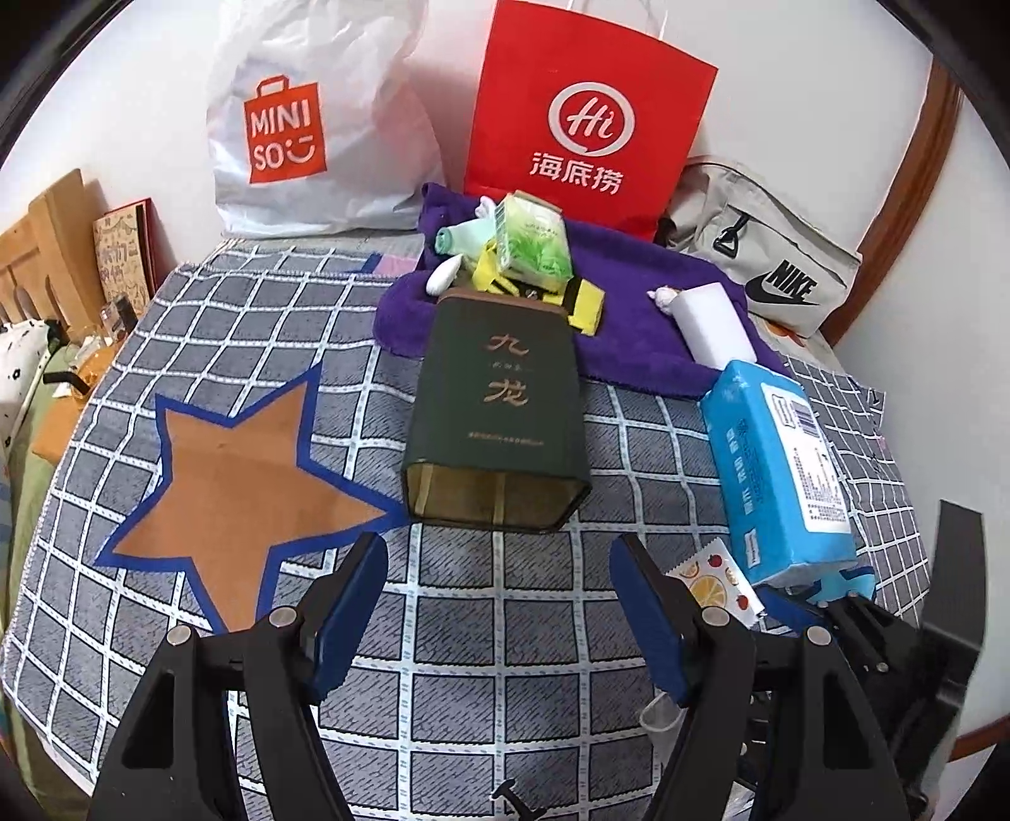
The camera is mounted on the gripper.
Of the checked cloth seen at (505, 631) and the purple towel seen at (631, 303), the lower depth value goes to the checked cloth.
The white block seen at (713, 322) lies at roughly 28.1cm from the camera.
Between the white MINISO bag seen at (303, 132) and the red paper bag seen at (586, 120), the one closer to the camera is the white MINISO bag.
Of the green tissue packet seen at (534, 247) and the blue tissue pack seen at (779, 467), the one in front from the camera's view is the blue tissue pack.
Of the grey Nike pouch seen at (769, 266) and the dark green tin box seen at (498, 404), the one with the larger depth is the grey Nike pouch.
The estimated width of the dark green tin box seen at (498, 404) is 7.6cm.
